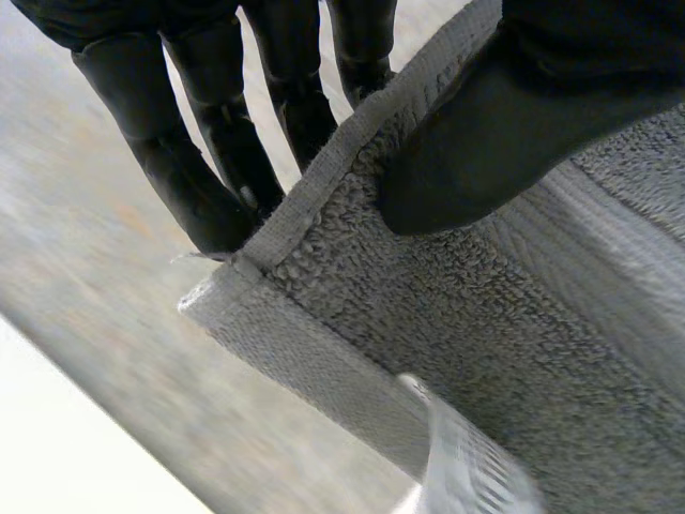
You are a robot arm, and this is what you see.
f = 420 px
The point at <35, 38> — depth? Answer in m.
0.593 m.
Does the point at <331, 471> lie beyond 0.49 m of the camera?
Yes.
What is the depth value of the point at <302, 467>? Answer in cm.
62.5 cm.
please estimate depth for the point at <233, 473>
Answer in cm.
61.6 cm.
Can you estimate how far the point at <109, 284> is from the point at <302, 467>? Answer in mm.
391 mm.
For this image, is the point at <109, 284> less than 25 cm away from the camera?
No.
